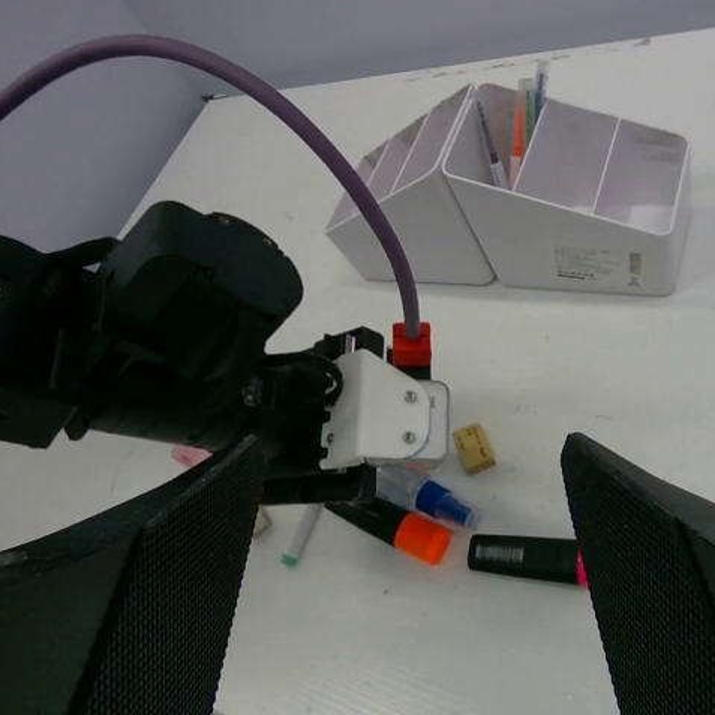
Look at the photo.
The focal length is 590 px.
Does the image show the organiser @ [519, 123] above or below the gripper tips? In the image, the organiser @ [519, 123] is above the gripper tips.
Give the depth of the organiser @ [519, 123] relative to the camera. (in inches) I'd say 17.2in.
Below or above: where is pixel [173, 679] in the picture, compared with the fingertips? Pixel [173, 679] appears below the fingertips in the picture.
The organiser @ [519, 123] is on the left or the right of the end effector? Right.
